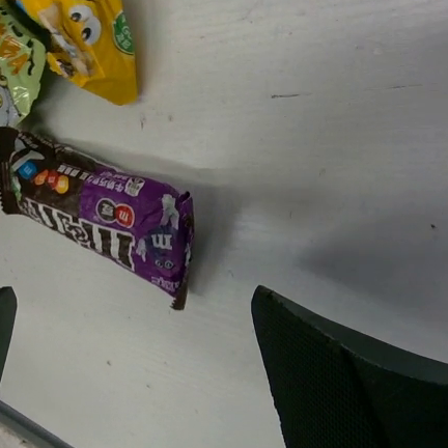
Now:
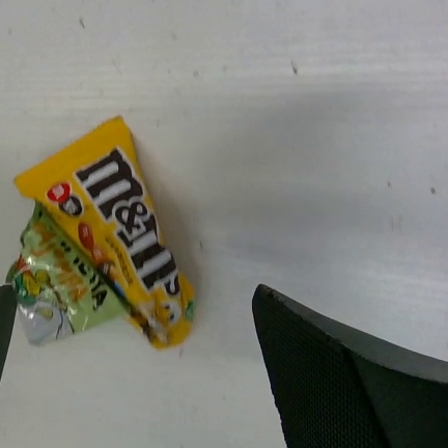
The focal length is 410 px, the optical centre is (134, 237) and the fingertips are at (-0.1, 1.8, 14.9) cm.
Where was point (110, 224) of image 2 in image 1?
out of view
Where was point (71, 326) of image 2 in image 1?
[15, 107]
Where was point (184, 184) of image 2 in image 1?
out of view
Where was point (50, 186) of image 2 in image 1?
out of view
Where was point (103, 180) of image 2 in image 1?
out of view
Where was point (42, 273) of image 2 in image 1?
out of view
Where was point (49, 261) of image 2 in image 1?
out of view
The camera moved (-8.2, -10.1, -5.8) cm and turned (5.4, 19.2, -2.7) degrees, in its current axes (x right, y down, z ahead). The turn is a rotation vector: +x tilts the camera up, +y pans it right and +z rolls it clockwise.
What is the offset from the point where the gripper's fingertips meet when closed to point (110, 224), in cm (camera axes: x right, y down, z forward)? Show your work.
Same point in image 1: out of view, so can't triangulate
Depth by eye: about 19.5 cm
Right of the camera = (x - centre x) * depth / focal length = (110 - 134) * 19.5 / 410 = -1.1 cm
Down from the camera = (y - centre y) * depth / focal length = (224 - 237) * 19.5 / 410 = -0.6 cm
From the fingertips = (right, down, depth) - fingertips = (-1.1, -0.6, 19.5) - (-0.1, 1.8, 14.9) = (-1.0, -2.4, 4.6) cm
Between the fingers? no
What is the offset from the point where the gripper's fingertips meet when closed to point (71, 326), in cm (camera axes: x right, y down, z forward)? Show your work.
Same point in image 1: (15, 107)
Lens distortion: small
Corrected for the turn = (15, 107) rotated by (-5.4, -19.2, 2.7) degrees = (-144, 121)
Parallax in x = -144 - 71 = -215 px
Pixels from centre = -144 - 134 = -278 px
Depth = (focal length * move right - pixels from centre * move ahead) / parallax = (410 * (-8.2) - (-278) * (-5.8)) / (-215) = (-3362 - 1612.4) / (-215) = -4974.4 / (-215) = 23.1 cm
Right of the camera = (x - centre x) * depth / focal length = (71 - 134) * 23.1 / 410 = -3.5 cm
Down from the camera = (y - centre y) * depth / focal length = (326 - 237) * 23.1 / 410 = 5.0 cm
From the fingertips = (right, down, depth) - fingertips = (-3.5, 5.0, 23.1) - (-0.1, 1.8, 14.9) = (-3.4, 3.2, 8.2) cm
Between the fingers? no
